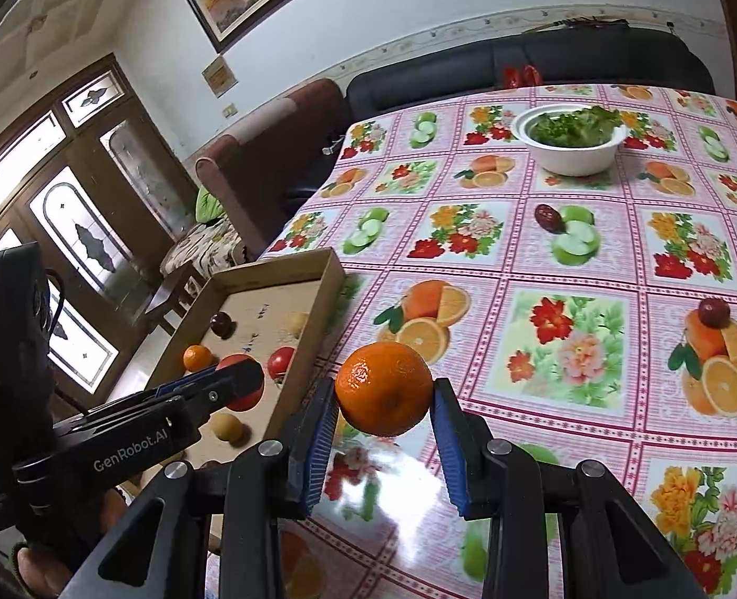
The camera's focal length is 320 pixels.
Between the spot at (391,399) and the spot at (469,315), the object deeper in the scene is the spot at (469,315).
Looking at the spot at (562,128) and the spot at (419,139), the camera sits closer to the spot at (562,128).
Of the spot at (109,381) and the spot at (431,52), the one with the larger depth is the spot at (109,381).
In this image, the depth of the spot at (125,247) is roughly 236 cm.
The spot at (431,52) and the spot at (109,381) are 352 cm apart.
